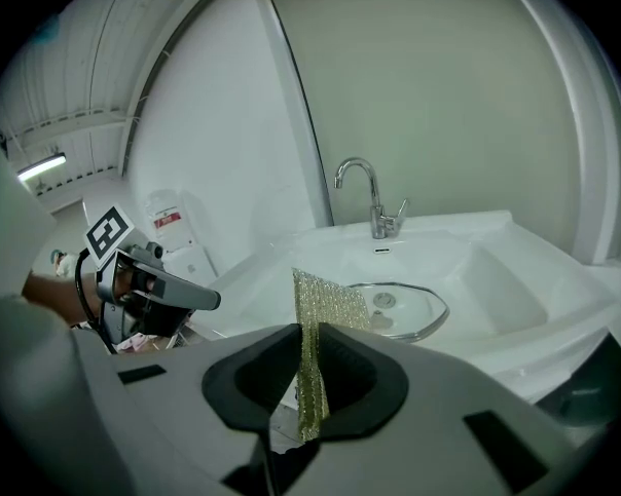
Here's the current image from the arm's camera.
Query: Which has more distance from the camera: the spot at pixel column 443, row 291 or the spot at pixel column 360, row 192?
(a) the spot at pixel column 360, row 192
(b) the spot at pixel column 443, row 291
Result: a
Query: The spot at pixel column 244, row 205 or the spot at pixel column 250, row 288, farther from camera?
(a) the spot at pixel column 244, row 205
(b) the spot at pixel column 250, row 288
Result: a
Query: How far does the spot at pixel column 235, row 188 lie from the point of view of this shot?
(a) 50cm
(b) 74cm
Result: b
